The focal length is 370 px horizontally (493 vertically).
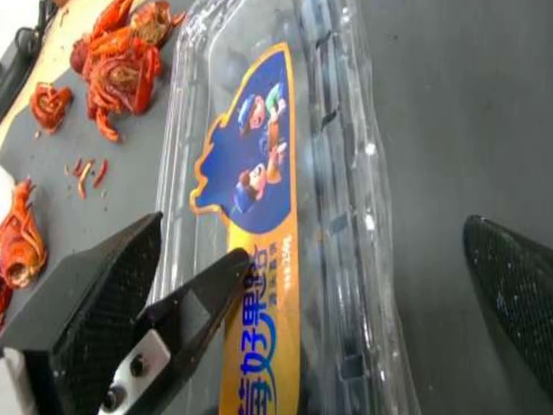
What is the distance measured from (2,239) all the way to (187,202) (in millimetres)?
210

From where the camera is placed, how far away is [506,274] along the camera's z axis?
97 mm

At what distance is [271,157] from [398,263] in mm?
66

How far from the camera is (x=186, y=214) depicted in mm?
216

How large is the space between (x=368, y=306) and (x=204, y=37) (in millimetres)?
192

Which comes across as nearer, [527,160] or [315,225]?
[527,160]

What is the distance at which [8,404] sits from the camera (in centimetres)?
6.5

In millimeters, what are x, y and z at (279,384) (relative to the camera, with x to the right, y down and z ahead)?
(1, 47, 128)

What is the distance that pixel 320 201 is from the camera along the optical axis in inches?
6.19

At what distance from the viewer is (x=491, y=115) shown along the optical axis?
0.436ft

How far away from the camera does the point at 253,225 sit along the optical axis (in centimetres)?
15.9

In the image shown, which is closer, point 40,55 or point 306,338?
point 306,338

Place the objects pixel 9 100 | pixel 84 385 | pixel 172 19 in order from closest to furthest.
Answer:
pixel 84 385, pixel 172 19, pixel 9 100

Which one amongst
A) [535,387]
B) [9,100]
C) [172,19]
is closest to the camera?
[535,387]

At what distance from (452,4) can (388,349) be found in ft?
0.382

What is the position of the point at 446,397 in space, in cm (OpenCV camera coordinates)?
(5.4, 4.5, 11.4)

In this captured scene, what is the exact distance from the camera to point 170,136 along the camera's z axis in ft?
0.849

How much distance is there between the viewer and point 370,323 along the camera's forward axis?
0.130 m

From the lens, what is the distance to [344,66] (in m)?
0.180

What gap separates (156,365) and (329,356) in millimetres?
60

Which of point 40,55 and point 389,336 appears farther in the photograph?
point 40,55

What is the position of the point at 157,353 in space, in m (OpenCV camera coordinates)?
(-0.036, 0.033, 0.110)

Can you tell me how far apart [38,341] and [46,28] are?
69.6 cm
